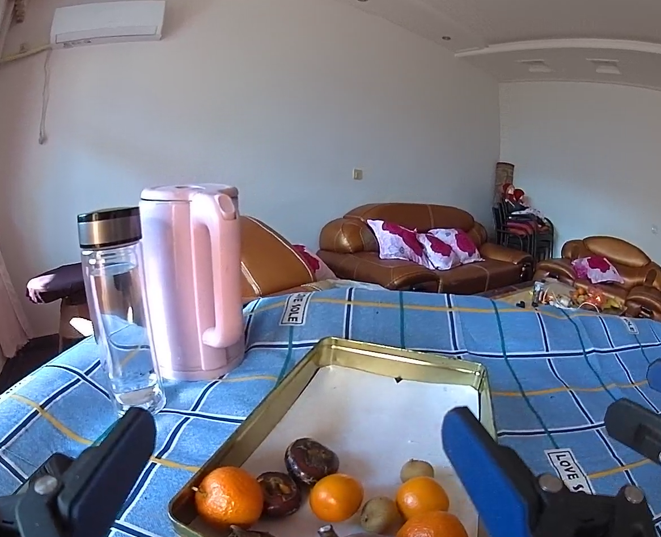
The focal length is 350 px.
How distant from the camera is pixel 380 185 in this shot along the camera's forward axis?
3.197 m

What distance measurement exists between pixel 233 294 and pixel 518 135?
4.868 metres

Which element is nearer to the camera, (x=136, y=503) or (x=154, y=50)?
(x=136, y=503)

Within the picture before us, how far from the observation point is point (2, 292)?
135.8cm

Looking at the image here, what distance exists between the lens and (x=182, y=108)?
82.83 inches

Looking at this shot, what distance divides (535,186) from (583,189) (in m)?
0.691

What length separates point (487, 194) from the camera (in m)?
4.180

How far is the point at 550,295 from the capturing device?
71.40 inches

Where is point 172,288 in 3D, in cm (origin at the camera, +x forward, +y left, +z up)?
(35.5, 17.5, -2.0)

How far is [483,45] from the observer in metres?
3.141

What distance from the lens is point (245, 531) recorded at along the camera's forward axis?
16.1 cm

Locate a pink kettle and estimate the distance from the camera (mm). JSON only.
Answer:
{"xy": [190, 280], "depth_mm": 356}

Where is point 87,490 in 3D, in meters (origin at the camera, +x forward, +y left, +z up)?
(0.051, 0.054, -0.048)

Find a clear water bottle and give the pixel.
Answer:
(117, 309)

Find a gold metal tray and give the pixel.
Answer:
[484,394]

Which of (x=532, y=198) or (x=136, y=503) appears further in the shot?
(x=532, y=198)

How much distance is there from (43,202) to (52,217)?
127 millimetres

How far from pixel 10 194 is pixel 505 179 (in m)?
5.219

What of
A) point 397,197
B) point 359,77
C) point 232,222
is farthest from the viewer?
point 397,197

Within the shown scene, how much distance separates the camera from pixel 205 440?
27.4 centimetres
